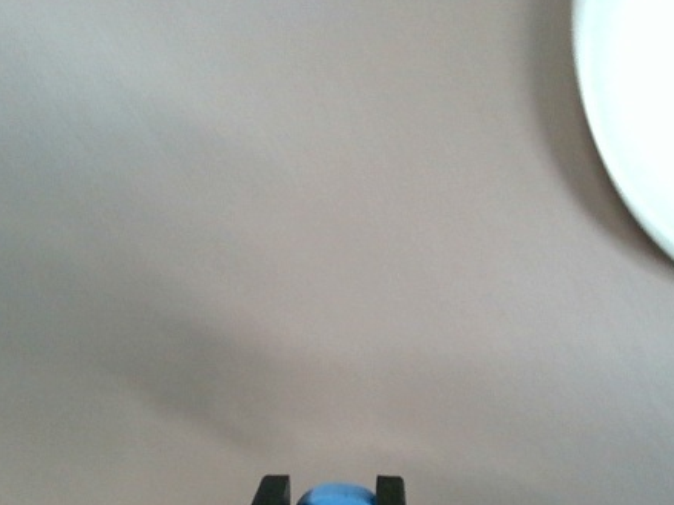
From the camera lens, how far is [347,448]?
0.243m

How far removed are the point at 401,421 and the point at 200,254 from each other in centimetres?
10.7

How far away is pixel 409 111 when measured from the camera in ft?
0.786

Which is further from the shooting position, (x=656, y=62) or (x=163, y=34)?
(x=163, y=34)

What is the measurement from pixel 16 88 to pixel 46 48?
2.0cm

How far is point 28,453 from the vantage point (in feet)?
0.819

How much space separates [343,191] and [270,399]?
0.091m

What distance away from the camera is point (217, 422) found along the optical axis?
0.806 ft

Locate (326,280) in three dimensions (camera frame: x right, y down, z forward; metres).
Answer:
(-0.004, 0.012, 0.242)

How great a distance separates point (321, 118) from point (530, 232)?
9.5 centimetres

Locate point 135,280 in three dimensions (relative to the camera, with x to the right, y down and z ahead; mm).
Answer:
(-81, 12, 246)

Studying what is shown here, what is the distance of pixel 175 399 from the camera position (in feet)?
0.808

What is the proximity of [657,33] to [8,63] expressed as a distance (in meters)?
0.250

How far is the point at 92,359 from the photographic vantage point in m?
0.248

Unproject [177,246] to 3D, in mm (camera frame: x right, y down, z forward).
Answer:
(-64, -2, 245)

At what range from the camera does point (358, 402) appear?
0.796ft

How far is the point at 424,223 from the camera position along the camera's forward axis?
0.788ft

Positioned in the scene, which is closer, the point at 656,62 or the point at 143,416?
the point at 656,62

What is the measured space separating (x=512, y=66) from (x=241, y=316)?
0.147 meters

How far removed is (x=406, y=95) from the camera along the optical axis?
0.240 meters
